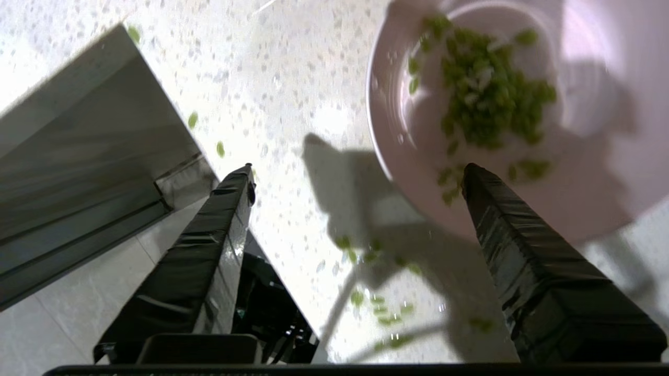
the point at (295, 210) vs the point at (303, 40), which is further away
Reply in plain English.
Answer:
Comparing the point at (303, 40) and the point at (295, 210), the more distant object is the point at (295, 210).
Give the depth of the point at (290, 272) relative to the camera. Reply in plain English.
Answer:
The camera sees the point at (290, 272) at a depth of 8.0 inches.
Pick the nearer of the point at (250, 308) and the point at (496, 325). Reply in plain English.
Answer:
In the depth comparison of the point at (250, 308) and the point at (496, 325), the closer one is the point at (496, 325).
